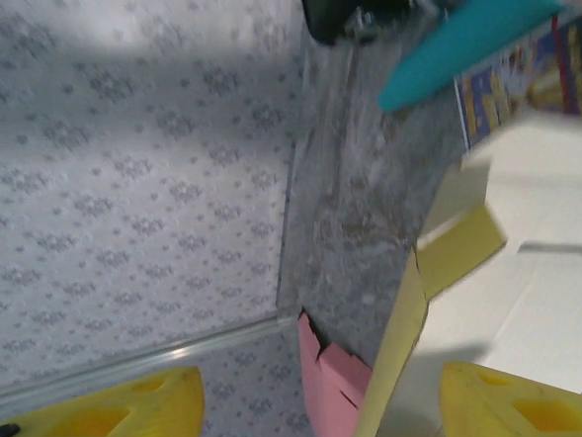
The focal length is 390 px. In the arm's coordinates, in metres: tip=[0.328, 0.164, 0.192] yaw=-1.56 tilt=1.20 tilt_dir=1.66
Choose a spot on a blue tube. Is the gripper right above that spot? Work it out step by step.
Blue tube: pixel (484, 25)
Spot straight below the gripper: right of the picture
Error right in the picture ≈ -0.119 m
Error up in the picture ≈ 0.073 m
Picture right, in the arm's axes = (cos(yaw), sin(yaw)) = (cos(-1.56), sin(-1.56)) = (0.011, -1.000)
Picture up, in the arm's axes = (-sin(yaw), cos(yaw)) = (1.000, 0.011)
Move = error right × picture right + error up × picture up = -0.119 × (0.011, -1.000) + 0.073 × (1.000, 0.011) = (0.072, 0.120) m
Target = tip + move = (0.328, 0.164) + (0.072, 0.120) = (0.400, 0.284) m
Length of the move = √(0.072² + 0.120²) = 0.140 m
Lined up (within 0.02 m)? 0.140 ≥ 0.02, so no
